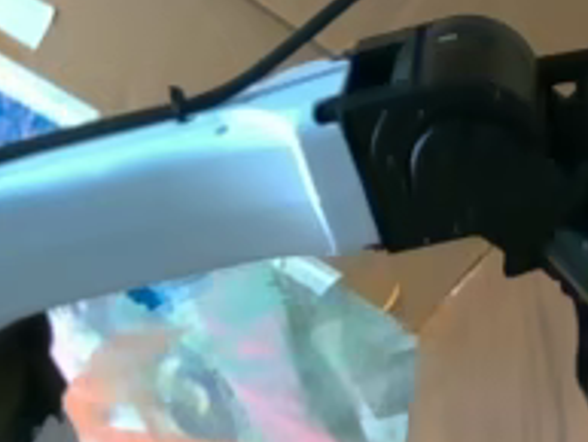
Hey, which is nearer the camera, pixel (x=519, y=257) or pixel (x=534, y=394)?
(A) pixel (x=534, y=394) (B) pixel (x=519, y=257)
B
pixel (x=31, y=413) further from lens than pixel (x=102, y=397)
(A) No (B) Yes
A
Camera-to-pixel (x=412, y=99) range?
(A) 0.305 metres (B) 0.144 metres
A
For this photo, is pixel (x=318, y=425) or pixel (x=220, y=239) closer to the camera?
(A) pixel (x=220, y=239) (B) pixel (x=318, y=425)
A
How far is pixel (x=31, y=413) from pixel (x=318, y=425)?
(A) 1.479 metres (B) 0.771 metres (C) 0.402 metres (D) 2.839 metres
B
